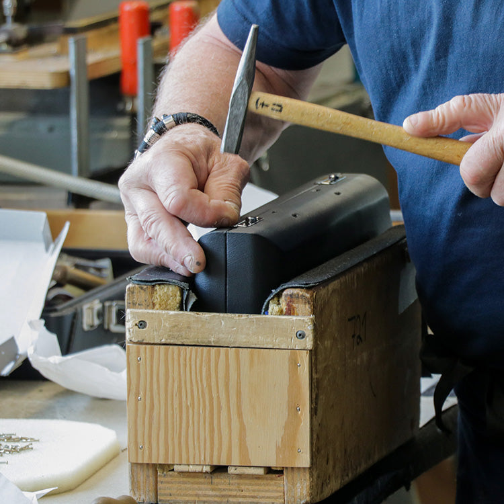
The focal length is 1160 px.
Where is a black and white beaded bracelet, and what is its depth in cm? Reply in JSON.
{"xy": [169, 125], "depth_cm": 107.6}
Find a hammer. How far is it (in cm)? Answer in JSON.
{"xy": [322, 117], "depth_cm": 96.5}
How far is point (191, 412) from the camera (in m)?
0.94
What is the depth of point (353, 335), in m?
0.99
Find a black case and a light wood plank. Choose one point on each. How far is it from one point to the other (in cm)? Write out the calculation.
Black case: at (288, 240), depth ≈ 96.6 cm
Light wood plank: at (220, 330), depth ≈ 93.0 cm
Offset in the image plane ≈ 9.1 cm
Depth offset = 96.6 - 93.0 = 3.6 cm
Straight-line distance = sqrt(offset in the image plane^2 + depth offset^2) = sqrt(9.1^2 + 3.6^2) = 9.8 cm
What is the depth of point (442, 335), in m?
1.08
